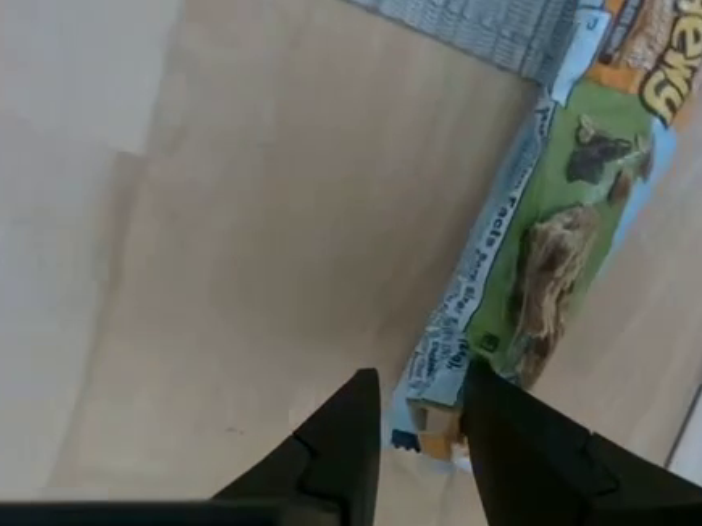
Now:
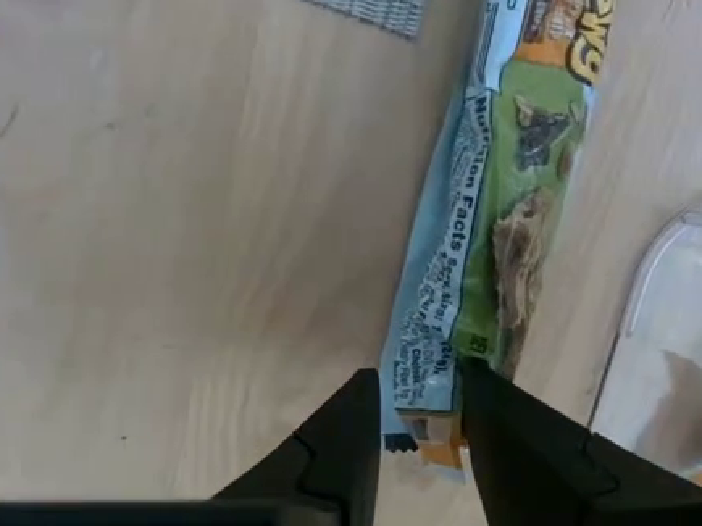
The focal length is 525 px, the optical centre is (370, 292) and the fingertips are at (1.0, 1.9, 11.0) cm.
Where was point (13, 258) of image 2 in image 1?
[161, 261]
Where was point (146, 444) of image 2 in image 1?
[250, 438]
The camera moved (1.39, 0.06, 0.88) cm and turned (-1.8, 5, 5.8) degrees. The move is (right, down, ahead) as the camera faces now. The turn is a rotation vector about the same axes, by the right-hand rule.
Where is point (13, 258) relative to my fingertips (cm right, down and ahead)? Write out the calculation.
Same point in image 1: (161, 261)
Lens distortion: small
Corrected for the turn = (161, 261) rotated by (1.8, -5, -5.8) degrees = (102, 267)
Parallax in x = 102 - 13 = 89 px
Pixels from centre = 102 - 370 = -268 px
Depth = (focal length × move right - pixels from centre × move ahead) / parallax = (525 × 1.39 - (-268) × 0.88) / 89 = (729.75 - (-235.84)) / 89 = 965.59 / 89 = 10.8 cm
Right of the camera = (x - centre x) × depth / focal length = (13 - 370) × 10.8 / 525 = -7.3 cm
Down from the camera = (y - centre y) × depth / focal length = (258 - 292) × 10.8 / 525 = -0.7 cm
Offset = (right, down, depth) - fingertips = (-7.3, -0.7, 10.8) - (1.0, 1.9, 11.0) = (-8.3, -2.6, -0.2) cm
Is that point where the fingertips would close? no
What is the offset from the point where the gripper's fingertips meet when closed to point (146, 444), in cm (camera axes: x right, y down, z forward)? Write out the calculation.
Same point in image 1: (250, 438)
Lens distortion: small
Corrected for the turn = (250, 438) rotated by (1.8, -5, -5.8) degrees = (217, 437)
Parallax in x = 217 - 146 = 71 px
Pixels from centre = 217 - 370 = -153 px
Depth = (focal length × move right - pixels from centre × move ahead) / parallax = (525 × 1.39 - (-153) × 0.88) / 71 = (729.75 - (-134.64)) / 71 = 864.39 / 71 = 12.2 cm
Right of the camera = (x - centre x) × depth / focal length = (146 - 370) × 12.2 / 525 = -5.2 cm
Down from the camera = (y - centre y) × depth / focal length = (444 - 292) × 12.2 / 525 = 3.5 cm
Offset = (right, down, depth) - fingertips = (-5.2, 3.5, 12.2) - (1.0, 1.9, 11.0) = (-6.2, 1.6, 1.2) cm
Is that point where the fingertips would close? no
